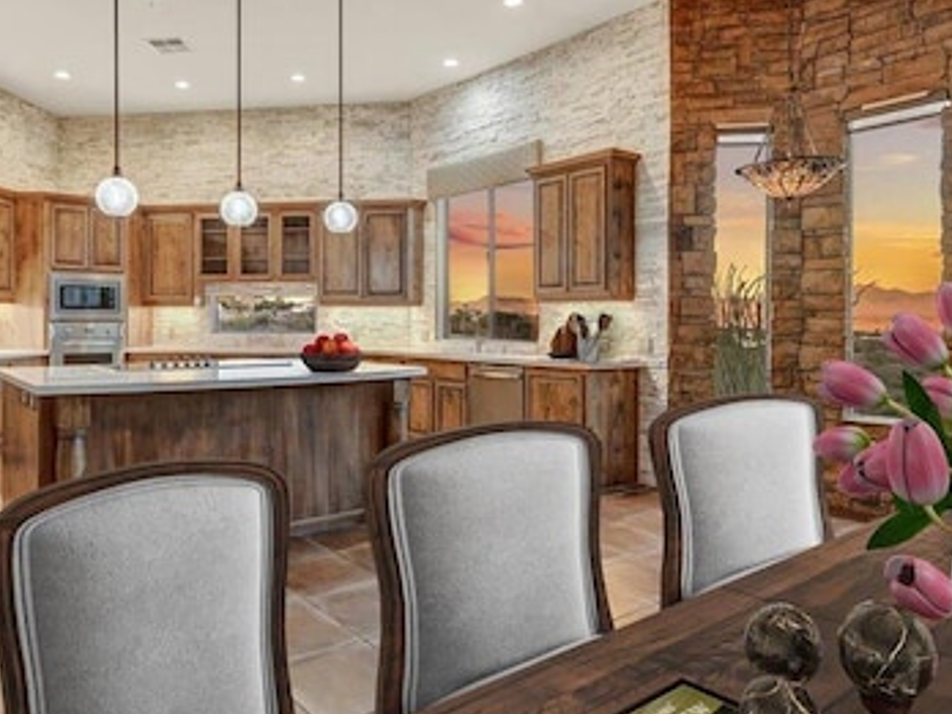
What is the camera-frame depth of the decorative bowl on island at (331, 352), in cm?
412.1
